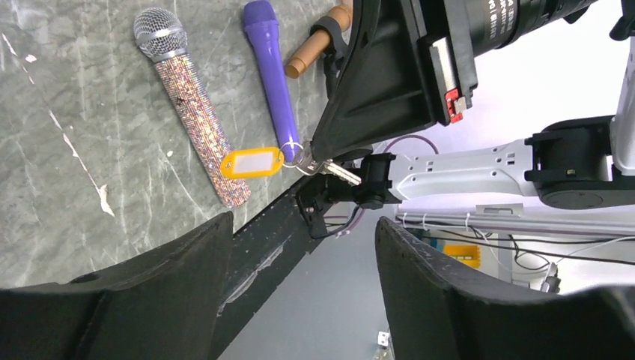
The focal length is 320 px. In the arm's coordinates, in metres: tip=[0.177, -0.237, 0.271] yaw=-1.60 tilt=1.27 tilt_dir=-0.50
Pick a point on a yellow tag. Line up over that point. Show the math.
Yellow tag: at (250, 162)
Spot straight below the gripper: (80, 219)
Gap right in the image ≈ 0.032 m
Gap up in the image ≈ 0.040 m
Image right, in the arm's axes = (cos(yaw), sin(yaw)) = (cos(-1.60), sin(-1.60)) = (-0.029, -1.000)
Image up, in the arm's axes = (-sin(yaw), cos(yaw)) = (1.000, -0.029)
Move = gap right × image right + gap up × image up = 0.032 × (-0.029, -1.000) + 0.040 × (1.000, -0.029) = (0.039, -0.033) m
Goal = tip + move = (0.177, -0.237) + (0.039, -0.033) = (0.216, -0.270) m
Distance to move = √(0.039² + (-0.033)²) = 0.051 m
Lined up to begin with (within 0.02 m)? 0.051 ≥ 0.02, so no
